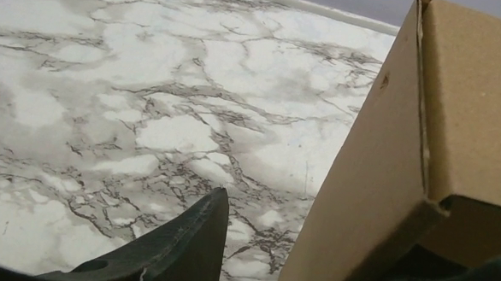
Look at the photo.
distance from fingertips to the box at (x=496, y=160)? 97 mm
